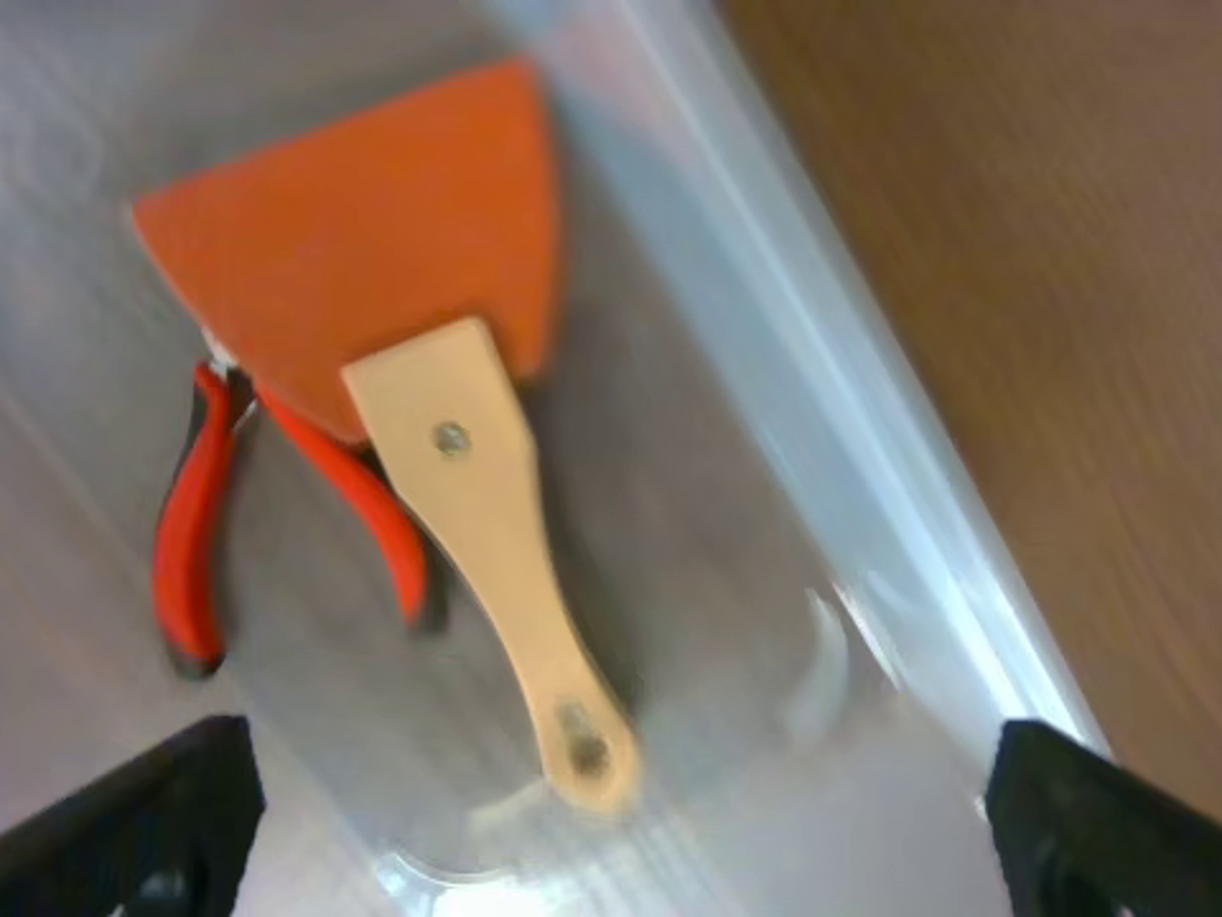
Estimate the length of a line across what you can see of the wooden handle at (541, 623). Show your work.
Physical size ≈ 13.1 cm
Edges: (409, 342), (626, 803)
Size in the image = √((626 − 409)² + (803 − 342)²) = 510 px
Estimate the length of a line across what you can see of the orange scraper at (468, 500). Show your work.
Physical size ≈ 18.1 cm
Edges: (326, 125), (584, 806)
Size in the image = √((584 − 326)² + (806 − 125)²) = 728 px
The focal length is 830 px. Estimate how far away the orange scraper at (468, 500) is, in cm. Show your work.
Depth = focal length × physical size ÷ size in the image = 830 × 18.1 ÷ 728 = 20.6 cm
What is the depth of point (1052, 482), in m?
0.221
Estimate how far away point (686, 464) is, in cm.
22.0
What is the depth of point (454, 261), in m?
0.195
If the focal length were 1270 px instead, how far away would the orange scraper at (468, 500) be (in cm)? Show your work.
Depth = focal length × physical size ÷ size in the image = 1270 × 18.1 ÷ 728 = 31.6 cm
